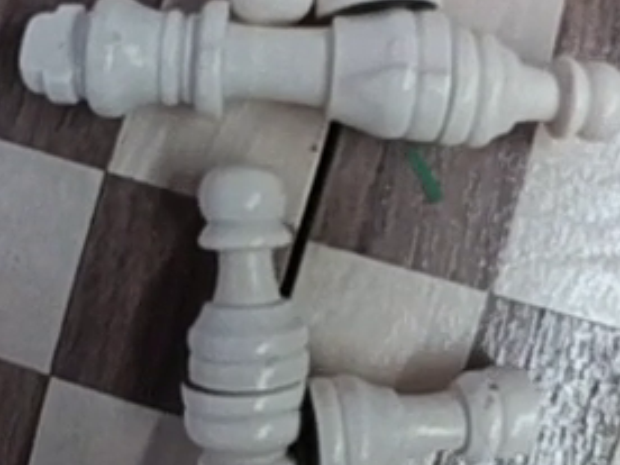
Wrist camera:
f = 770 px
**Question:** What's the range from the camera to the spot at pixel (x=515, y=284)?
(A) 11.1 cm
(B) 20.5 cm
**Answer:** (A)

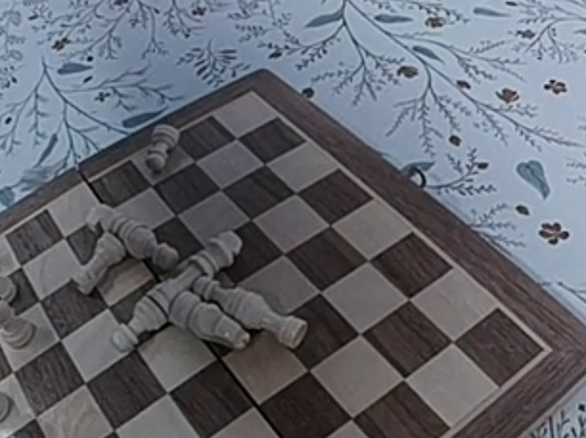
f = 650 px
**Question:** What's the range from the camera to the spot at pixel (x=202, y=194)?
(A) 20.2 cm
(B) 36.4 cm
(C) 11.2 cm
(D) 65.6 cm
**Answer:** (B)

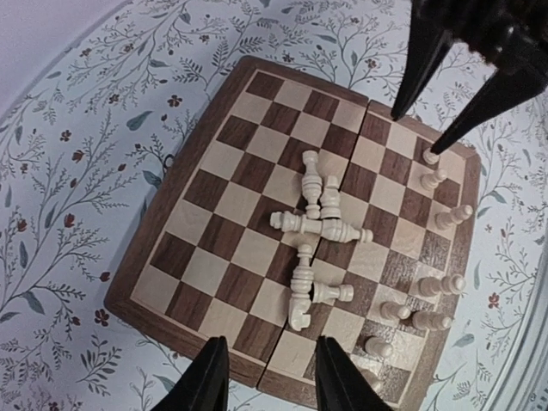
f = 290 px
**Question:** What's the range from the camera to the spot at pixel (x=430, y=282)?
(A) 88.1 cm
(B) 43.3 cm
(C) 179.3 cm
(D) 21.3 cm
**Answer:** (D)

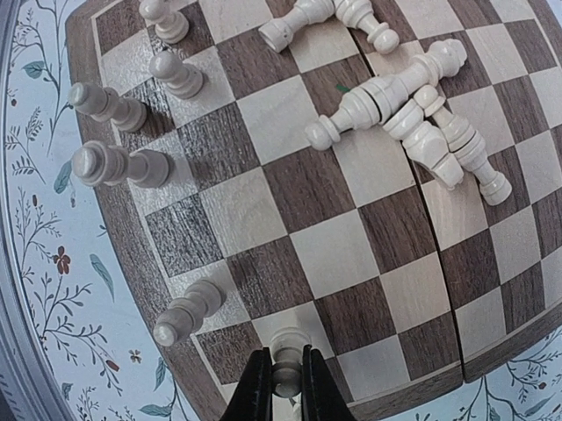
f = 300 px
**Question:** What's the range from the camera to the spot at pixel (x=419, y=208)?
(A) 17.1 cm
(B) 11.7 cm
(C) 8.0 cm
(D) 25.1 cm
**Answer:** (B)

